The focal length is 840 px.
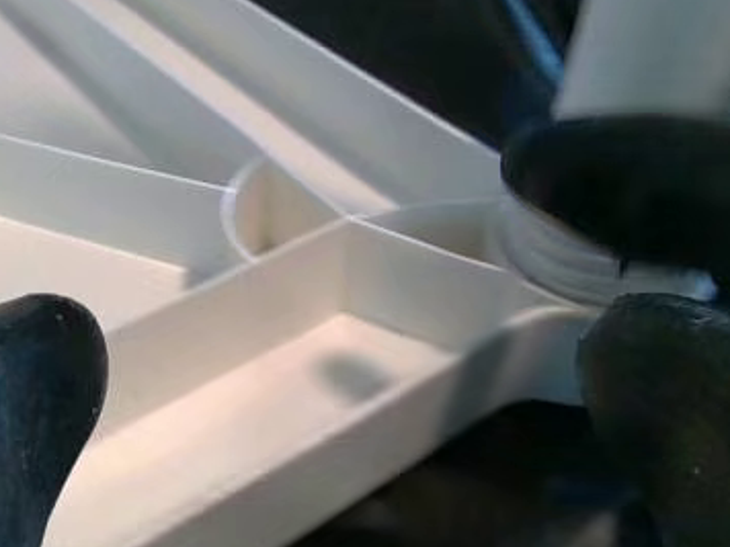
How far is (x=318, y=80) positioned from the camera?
277mm

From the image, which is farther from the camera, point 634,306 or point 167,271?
point 167,271

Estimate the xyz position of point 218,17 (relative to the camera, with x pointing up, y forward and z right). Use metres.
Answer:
(0.098, 0.310, -0.055)

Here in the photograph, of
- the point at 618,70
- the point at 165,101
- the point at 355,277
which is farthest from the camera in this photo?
the point at 165,101

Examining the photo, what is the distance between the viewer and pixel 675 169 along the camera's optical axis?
0.159m

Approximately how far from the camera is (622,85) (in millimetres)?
171

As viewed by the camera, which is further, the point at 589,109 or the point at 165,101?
the point at 165,101

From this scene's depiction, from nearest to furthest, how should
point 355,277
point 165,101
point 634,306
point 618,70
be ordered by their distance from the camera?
point 634,306, point 618,70, point 355,277, point 165,101

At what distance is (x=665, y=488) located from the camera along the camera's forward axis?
0.088m

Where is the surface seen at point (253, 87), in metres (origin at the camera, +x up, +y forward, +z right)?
(0.066, 0.292, -0.039)

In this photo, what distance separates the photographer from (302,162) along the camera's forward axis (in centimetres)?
26.7

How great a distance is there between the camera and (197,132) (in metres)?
0.257

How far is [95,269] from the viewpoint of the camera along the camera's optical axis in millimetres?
219

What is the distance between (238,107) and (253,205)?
7.6cm

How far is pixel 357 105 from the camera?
0.264 m

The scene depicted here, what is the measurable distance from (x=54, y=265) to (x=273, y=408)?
0.079 metres

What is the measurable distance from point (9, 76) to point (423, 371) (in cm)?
21.3

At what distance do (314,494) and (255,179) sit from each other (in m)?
0.096

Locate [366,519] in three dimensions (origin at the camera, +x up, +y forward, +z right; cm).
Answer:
(-5.3, 17.8, 0.0)

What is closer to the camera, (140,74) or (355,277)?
(355,277)

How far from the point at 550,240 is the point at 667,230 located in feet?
0.102

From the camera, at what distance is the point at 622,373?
97 mm

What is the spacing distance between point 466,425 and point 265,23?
168 mm
